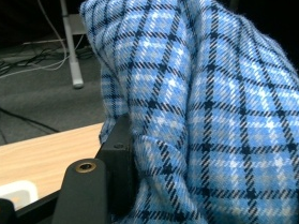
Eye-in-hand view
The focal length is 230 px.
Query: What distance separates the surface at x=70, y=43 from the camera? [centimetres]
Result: 183.4 cm
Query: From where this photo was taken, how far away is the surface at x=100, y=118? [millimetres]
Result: 1457 mm
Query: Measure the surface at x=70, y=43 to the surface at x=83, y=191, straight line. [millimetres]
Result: 1946 mm
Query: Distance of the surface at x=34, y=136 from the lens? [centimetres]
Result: 132.5 cm
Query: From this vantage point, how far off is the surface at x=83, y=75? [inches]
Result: 73.7 in
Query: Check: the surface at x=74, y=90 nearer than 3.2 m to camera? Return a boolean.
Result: true
